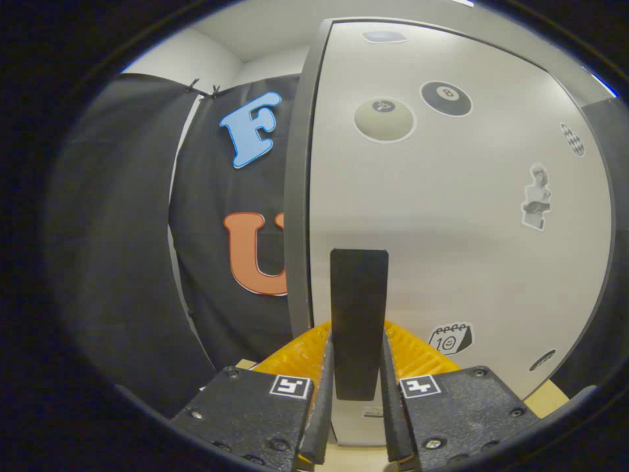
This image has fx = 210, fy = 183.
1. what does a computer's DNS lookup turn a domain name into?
an IP address
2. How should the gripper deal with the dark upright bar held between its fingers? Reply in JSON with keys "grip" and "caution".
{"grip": "keep steady, moderate pressure on both sides", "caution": "don't knock it against the pale panel in front"}
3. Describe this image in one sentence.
A fisheye view from a gripper holding a dark upright bar in front of a pale panel with stickers on it, with black cloth and large coloured letters to the left.
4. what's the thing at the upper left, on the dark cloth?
a blue letter F
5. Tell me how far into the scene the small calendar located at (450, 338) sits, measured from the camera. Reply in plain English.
Looks like 12.5 centimeters.
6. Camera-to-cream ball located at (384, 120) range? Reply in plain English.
Maybe 13.2 centimeters.
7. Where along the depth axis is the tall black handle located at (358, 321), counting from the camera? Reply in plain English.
It's 10.7 centimeters away.
